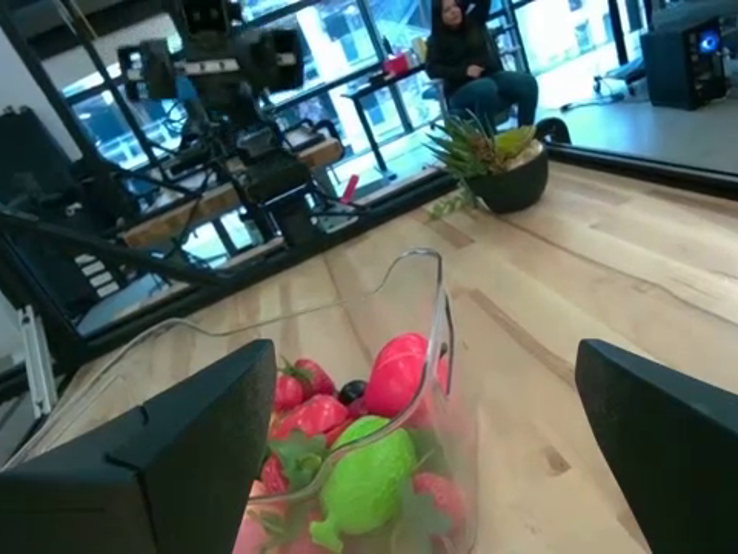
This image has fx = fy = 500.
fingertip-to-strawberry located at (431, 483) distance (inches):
6.0
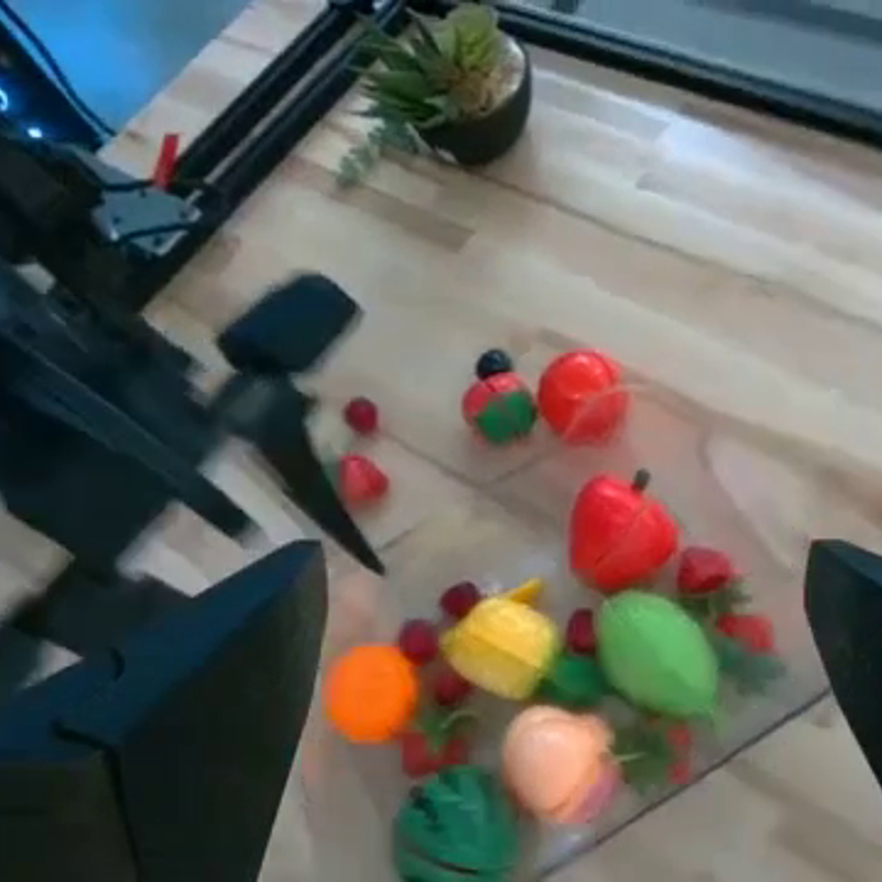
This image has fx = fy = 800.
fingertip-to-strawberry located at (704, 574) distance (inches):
12.5
